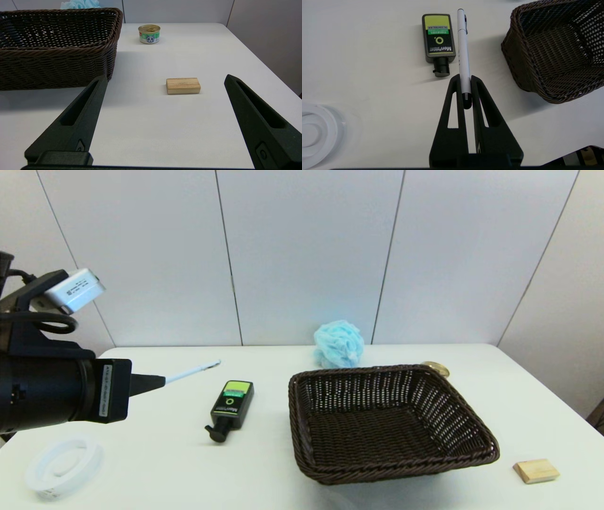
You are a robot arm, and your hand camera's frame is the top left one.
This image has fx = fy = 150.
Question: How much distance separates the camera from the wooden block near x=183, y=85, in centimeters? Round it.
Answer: 33 cm

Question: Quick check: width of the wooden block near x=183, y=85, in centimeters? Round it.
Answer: 4 cm

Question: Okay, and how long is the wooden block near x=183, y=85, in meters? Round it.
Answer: 0.07 m

